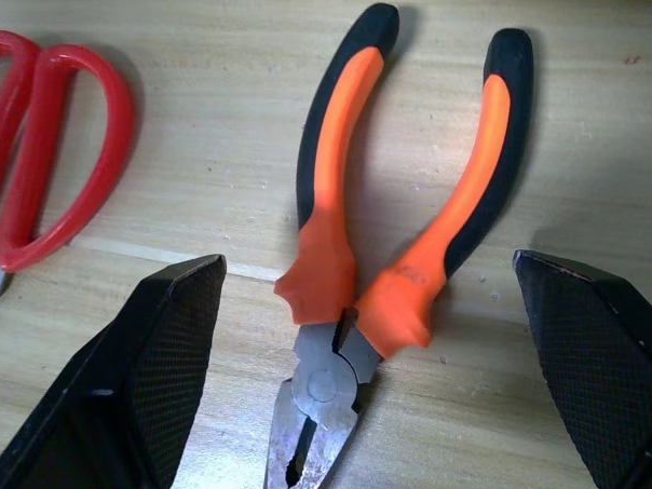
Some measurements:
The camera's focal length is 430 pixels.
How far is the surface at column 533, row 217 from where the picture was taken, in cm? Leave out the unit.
11.3

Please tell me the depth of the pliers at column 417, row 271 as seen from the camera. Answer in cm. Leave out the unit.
10.5

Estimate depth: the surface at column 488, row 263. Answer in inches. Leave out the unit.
4.5

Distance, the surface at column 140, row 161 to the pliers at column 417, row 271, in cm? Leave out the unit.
10.2

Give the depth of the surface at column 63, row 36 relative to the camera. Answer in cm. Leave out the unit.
16.3

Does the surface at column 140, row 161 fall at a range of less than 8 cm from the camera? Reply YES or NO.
NO

